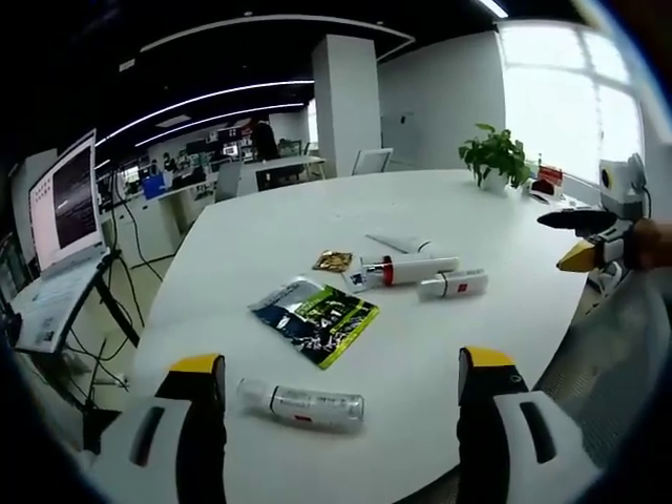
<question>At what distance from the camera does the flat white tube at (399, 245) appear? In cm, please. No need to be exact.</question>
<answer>Its depth is about 46 cm.</answer>
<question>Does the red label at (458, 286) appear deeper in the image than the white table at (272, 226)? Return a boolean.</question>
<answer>false</answer>
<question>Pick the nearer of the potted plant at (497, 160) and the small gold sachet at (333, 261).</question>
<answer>The small gold sachet is closer.</answer>
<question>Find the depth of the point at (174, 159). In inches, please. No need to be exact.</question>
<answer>156 in from the camera.</answer>
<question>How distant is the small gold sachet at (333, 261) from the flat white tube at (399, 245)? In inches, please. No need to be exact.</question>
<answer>~6 in</answer>
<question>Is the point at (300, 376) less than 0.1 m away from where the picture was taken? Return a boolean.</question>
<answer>false</answer>
